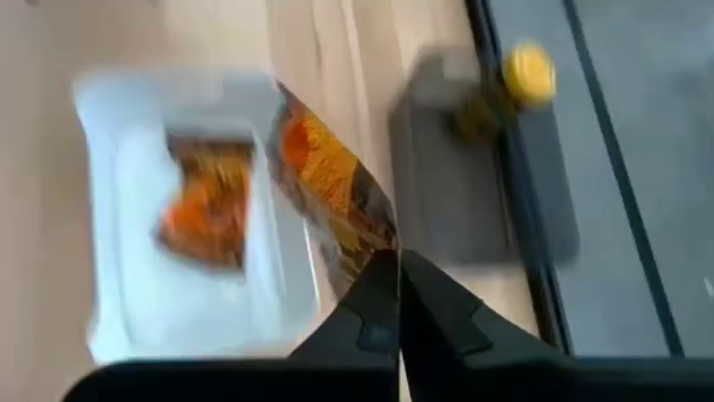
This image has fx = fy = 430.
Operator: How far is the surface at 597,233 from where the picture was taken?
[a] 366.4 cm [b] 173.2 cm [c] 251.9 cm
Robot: b
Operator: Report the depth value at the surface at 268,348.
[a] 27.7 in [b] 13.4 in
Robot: b
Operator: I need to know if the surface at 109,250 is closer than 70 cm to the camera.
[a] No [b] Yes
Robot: b
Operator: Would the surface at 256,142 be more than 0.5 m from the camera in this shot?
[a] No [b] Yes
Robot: a
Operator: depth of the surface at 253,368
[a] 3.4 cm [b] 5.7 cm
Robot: a
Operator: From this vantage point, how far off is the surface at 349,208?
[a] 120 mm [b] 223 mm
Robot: a
